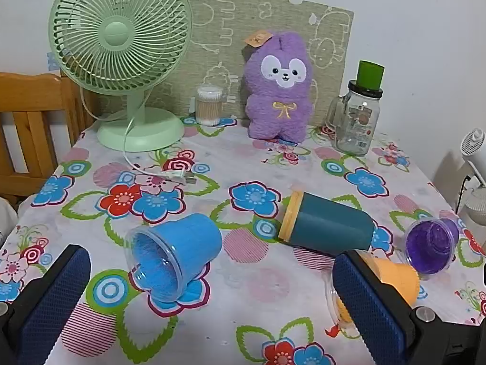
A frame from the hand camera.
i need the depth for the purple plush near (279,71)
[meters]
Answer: Close to 0.530 meters.
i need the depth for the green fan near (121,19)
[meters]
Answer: Close to 0.357 meters.
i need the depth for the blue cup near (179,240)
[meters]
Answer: Close to 0.253 meters.
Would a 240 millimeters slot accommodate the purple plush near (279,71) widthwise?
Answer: Yes
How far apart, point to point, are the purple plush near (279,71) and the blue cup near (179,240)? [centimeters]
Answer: Approximately 40.3 centimeters.
